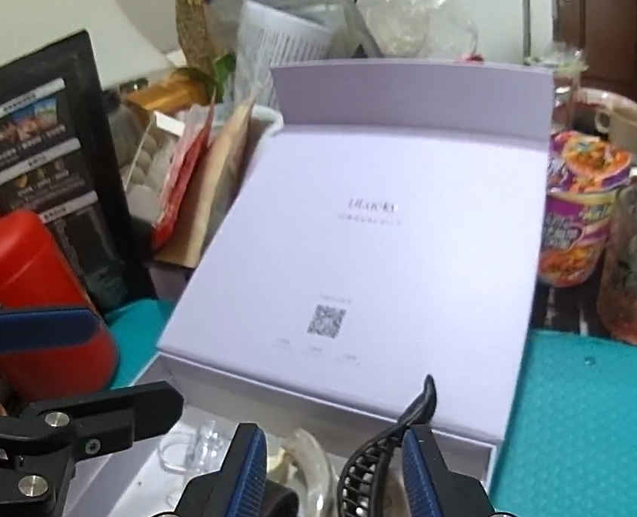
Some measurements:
> How far from the camera would you say the surface at (314,207) is?
0.323 m.
> Which object, the surface at (547,254) or the surface at (70,445), has more distance to the camera?
The surface at (547,254).
> How far is the surface at (382,116) from the surface at (314,207)?
0.098 m.
